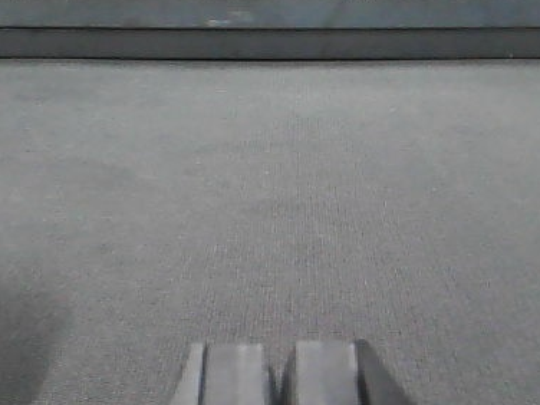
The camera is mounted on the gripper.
Input: How far is point (381, 272) from me, looking through this camera? Measure in millimetres. Reply in plain English.
Output: From the viewpoint of this photo, point (381, 272) is 444 mm away.
Input: Let me check the distance from point (441, 262) to point (520, 39). Measure in millimetres. Reply in plain English.
Output: A string stretched from point (441, 262) to point (520, 39) would measure 572 mm.
Input: So is point (441, 262) further from the camera than 900 mm, would you say? (yes/no)
Output: no
Input: Could you estimate how far point (520, 39) is from the camera? Measure in millimetres. Reply in plain English.
Output: Measured from the camera, point (520, 39) is 922 mm away.
Input: Can you tell how far point (96, 20) is from the camera? Measure in millimetres. Reply in plain English.
Output: Along the camera's viewing axis, point (96, 20) is 924 mm out.
